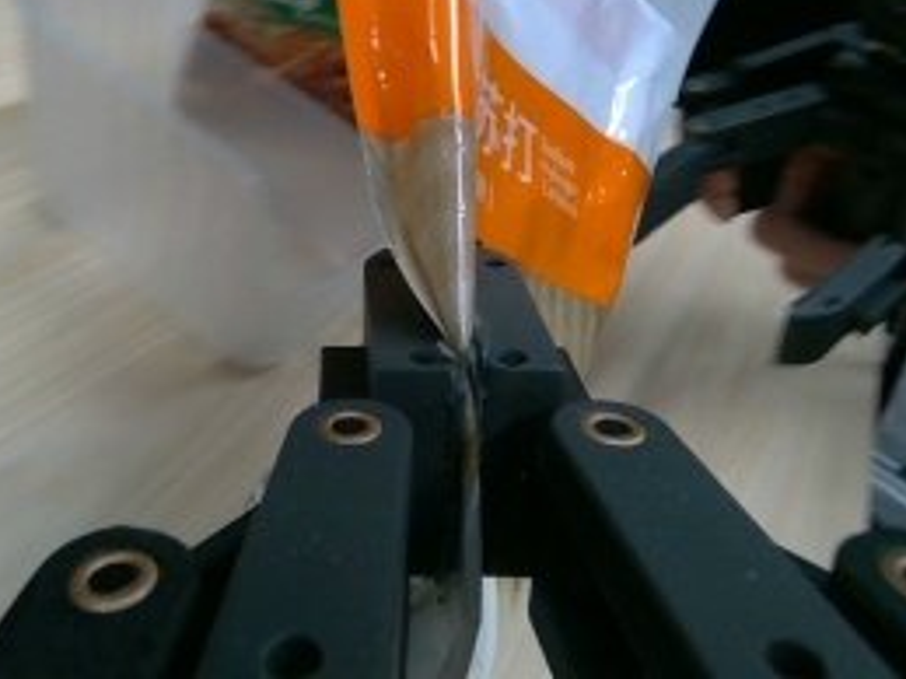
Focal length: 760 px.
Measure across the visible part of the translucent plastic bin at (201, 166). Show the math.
Physical size ≈ 9.7 cm
Edges: (89, 233), (270, 73)
Size in pixels = √((270 - 89)² + (233 - 73)²) = 242 px
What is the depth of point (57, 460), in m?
0.232
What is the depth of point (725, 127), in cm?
25.0
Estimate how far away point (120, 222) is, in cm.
26.6
